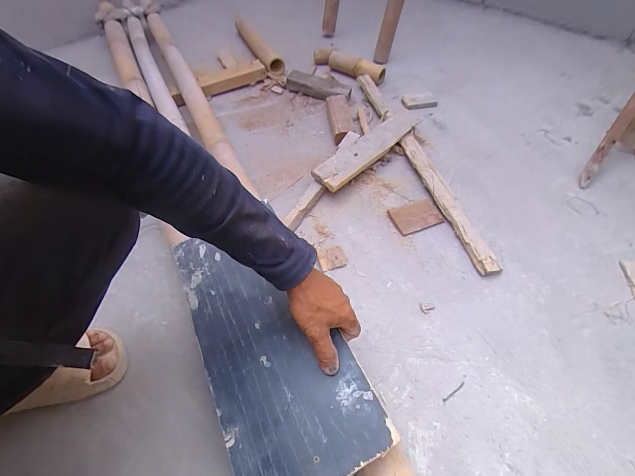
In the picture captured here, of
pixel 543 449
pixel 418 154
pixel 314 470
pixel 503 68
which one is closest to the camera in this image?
pixel 314 470

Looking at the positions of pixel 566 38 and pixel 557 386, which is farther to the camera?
pixel 566 38

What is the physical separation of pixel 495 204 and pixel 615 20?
105.3 cm

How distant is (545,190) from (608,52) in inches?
33.67

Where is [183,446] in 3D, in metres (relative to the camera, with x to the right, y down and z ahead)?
(-0.218, 0.338, 0.533)

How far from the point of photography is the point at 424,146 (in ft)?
3.11

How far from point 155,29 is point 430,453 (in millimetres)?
1659

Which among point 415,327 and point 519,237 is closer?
point 415,327

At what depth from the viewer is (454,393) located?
0.57 metres

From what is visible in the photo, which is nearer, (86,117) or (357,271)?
(86,117)

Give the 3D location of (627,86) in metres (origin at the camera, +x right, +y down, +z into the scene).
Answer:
(1.036, -0.507, 1.099)

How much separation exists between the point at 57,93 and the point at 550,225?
3.051ft

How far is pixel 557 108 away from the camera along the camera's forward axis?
1.04 metres

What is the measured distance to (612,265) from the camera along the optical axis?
2.361 feet

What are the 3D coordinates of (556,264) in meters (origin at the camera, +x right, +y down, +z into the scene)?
(0.526, 0.059, 0.725)

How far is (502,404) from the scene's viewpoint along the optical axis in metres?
0.56

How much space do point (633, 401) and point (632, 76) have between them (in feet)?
3.69

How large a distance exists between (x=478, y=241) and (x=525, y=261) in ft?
0.39

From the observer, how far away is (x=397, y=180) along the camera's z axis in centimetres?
87.3

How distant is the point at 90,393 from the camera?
56.3cm

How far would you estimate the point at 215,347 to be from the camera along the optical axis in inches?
19.70

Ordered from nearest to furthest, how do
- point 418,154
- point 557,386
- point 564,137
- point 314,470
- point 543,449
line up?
point 314,470 < point 543,449 < point 557,386 < point 418,154 < point 564,137

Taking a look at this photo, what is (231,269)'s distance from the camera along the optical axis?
57.4cm
